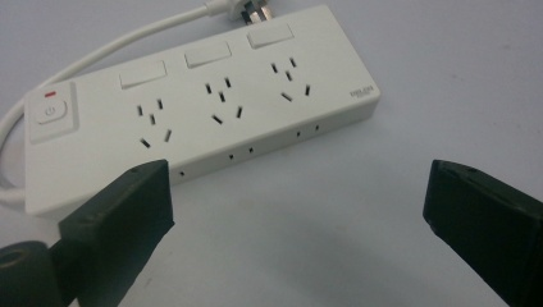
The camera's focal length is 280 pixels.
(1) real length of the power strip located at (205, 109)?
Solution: 21.1 cm
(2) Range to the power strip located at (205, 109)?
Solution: 16.9 cm
